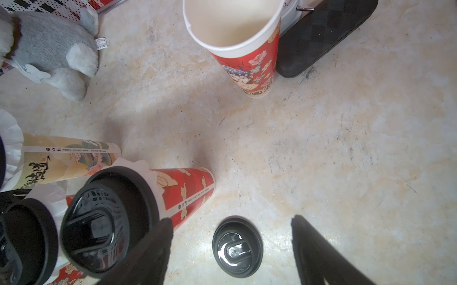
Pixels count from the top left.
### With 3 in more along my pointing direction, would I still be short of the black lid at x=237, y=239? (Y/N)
Y

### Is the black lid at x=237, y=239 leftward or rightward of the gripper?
That's right.

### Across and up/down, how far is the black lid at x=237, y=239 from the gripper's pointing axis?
It's 0.4 in right and 6.7 in down in the gripper's frame.

